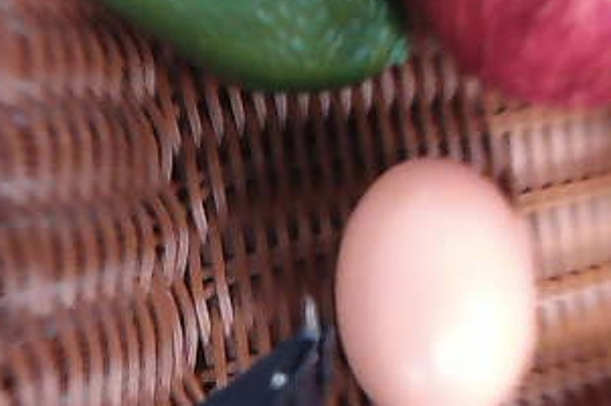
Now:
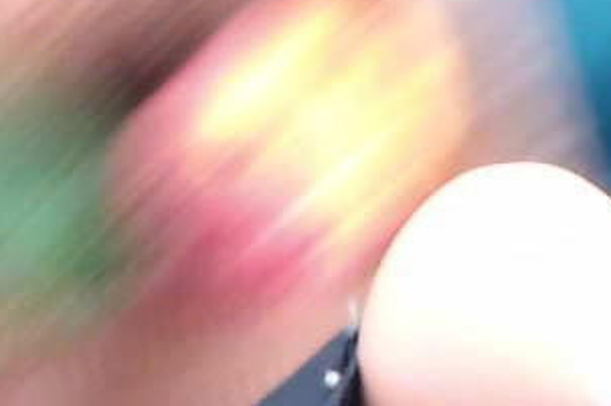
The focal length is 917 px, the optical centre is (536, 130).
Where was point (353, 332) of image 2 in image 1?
on the gripper
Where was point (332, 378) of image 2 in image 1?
on the gripper
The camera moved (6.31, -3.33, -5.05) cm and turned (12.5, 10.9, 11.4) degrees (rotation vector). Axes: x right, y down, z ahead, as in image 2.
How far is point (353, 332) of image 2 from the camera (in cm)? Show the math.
Same point in image 1: it moves with the camera, so can't triangulate
Depth ≈ 12.2 cm
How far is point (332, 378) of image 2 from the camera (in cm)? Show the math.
Same point in image 1: it moves with the camera, so can't triangulate
Depth ≈ 10.7 cm
